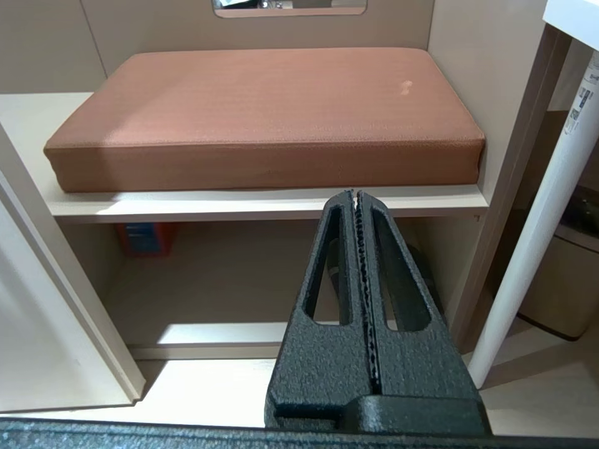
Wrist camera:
distance from camera to the point at <143, 216>? Tell me briefly.
=> About 639 mm.
How far would I have to move to get from the point at <221, 33> to the point at <57, 165> in a straight line? Tell me briefly.
=> About 492 mm, straight-line.
So is the point at <38, 113> further from the camera than 380 mm, would you say?
=> yes
Depth reading at the point at <180, 121>? Tell me briefly.
=> Roughly 659 mm.
